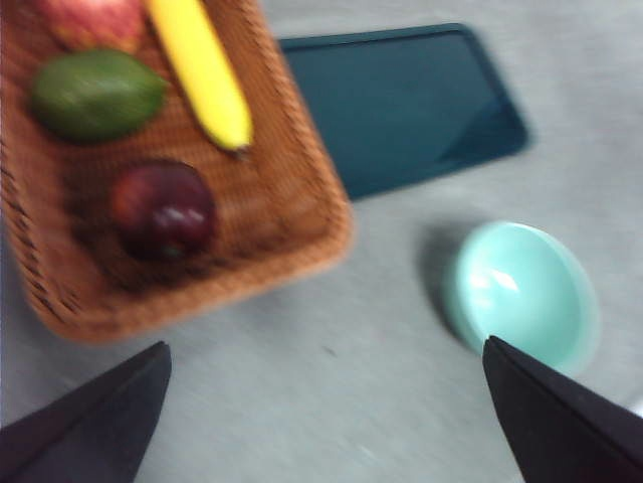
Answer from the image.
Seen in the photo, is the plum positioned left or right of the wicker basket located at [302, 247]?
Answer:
Left.
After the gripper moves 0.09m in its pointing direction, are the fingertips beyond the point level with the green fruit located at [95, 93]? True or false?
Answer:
False.
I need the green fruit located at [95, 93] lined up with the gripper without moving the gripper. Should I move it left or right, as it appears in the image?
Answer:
Right.
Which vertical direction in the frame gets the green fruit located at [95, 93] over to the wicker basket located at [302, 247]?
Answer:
Down.
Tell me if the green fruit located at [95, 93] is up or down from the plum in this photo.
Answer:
Up.
